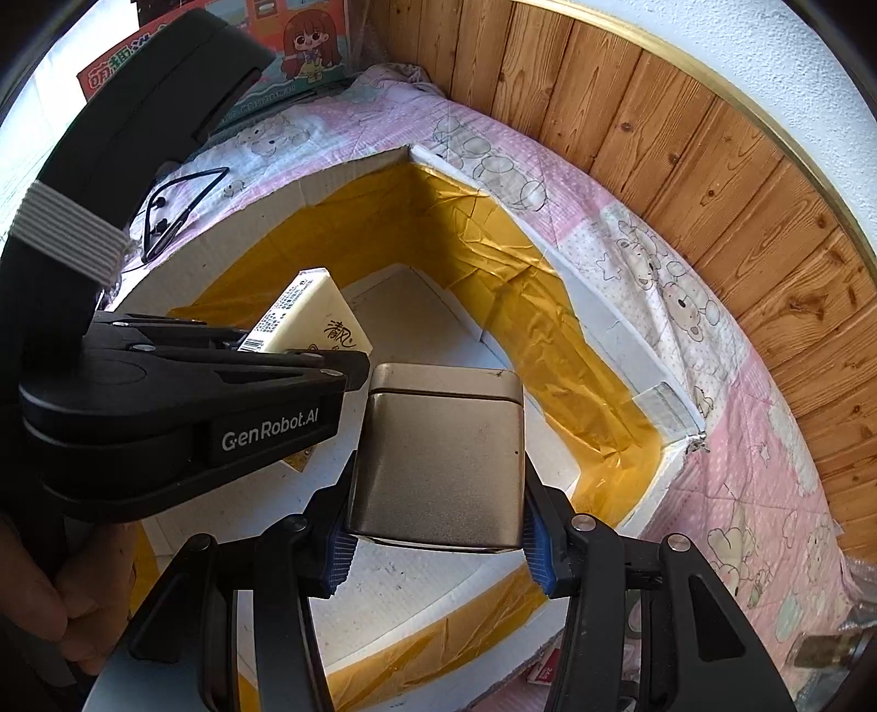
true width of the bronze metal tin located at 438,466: 44 mm
